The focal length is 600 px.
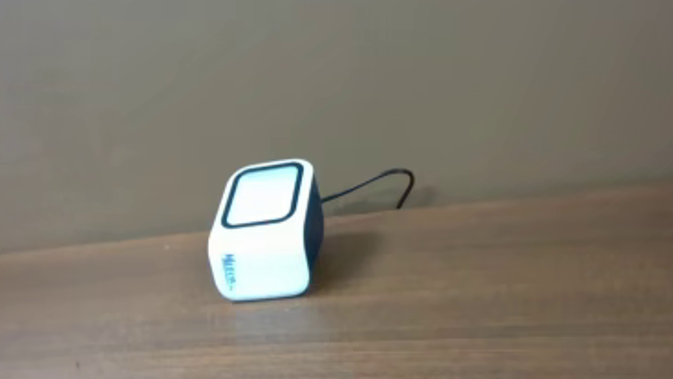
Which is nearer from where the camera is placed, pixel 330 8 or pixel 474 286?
pixel 474 286

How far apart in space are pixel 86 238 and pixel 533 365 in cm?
61.3

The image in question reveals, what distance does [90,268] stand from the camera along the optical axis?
693mm

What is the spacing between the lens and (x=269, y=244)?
0.508m

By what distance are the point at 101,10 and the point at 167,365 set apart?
1.310 feet

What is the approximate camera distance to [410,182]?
0.651m

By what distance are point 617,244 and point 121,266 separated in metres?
0.514

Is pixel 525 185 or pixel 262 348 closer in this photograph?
pixel 262 348

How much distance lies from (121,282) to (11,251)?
273 mm

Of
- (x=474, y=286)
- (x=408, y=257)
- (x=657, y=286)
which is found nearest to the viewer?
(x=657, y=286)

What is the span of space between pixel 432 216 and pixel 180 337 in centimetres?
27.7

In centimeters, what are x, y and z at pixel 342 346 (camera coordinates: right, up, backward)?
(0.5, -11.8, -43.8)

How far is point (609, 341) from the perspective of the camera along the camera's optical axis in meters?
0.377

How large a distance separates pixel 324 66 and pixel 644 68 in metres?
0.308

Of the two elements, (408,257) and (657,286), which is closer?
(657,286)

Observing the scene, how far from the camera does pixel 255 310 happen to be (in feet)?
1.696

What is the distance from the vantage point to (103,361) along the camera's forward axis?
1.612 feet

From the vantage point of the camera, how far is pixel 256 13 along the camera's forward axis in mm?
618

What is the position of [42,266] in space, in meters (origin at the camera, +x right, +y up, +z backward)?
(-0.361, -0.095, -0.728)

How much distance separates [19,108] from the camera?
726mm

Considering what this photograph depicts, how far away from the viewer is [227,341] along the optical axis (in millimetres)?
479

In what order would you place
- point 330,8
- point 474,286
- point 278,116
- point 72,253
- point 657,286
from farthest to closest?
1. point 72,253
2. point 278,116
3. point 330,8
4. point 474,286
5. point 657,286

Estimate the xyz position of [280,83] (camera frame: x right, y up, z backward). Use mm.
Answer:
(-59, 112, -641)
